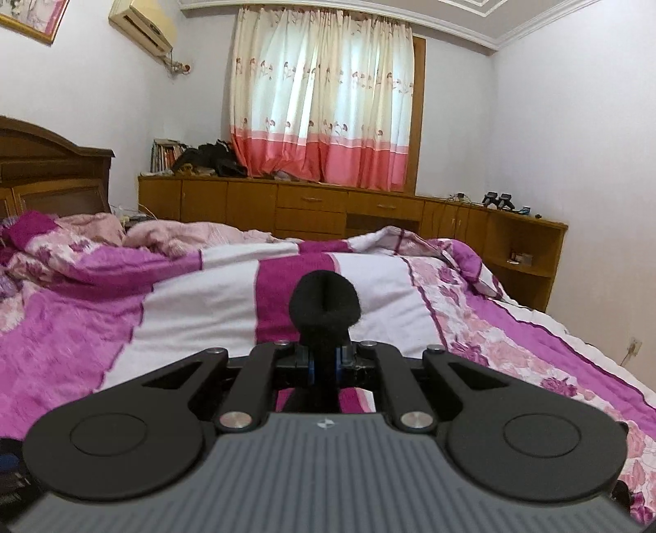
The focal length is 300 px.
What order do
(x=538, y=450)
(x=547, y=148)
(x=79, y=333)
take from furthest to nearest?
(x=547, y=148)
(x=79, y=333)
(x=538, y=450)

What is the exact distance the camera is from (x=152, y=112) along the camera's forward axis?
6.933ft

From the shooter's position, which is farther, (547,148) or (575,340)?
(547,148)

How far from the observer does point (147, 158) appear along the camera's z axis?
2220mm

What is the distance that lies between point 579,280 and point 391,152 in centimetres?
180.8

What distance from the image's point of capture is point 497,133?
94.09 inches

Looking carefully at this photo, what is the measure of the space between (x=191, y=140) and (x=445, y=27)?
2597 mm

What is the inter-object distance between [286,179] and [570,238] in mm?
2183

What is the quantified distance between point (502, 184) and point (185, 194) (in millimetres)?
2650

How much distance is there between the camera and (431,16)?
2.05 meters

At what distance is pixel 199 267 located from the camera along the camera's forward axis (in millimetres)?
722

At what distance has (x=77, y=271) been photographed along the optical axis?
0.65 meters

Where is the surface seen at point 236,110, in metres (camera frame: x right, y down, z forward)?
(-0.757, -1.225, 2.295)

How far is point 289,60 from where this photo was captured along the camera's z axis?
90.17 inches

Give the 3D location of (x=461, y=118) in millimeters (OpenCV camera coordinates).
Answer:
(1275, -1307, 2505)

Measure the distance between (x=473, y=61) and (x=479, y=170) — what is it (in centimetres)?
117.5

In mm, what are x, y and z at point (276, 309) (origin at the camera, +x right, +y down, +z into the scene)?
(-104, 110, 626)

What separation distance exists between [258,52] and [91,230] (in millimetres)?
2157

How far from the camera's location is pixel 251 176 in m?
2.40

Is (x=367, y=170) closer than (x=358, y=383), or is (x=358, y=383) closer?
(x=358, y=383)

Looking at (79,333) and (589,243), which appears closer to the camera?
(79,333)

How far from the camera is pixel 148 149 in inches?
85.96

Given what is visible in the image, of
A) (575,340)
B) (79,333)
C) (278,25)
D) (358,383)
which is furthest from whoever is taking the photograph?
(278,25)
